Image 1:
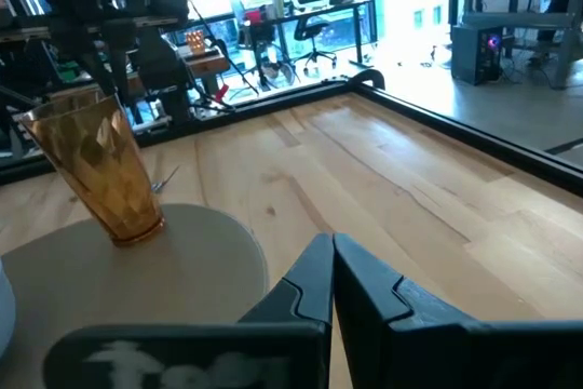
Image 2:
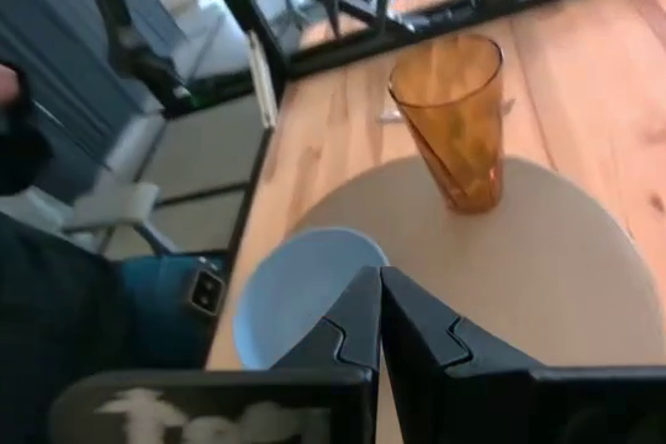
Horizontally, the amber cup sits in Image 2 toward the right.
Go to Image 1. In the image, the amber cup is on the left.
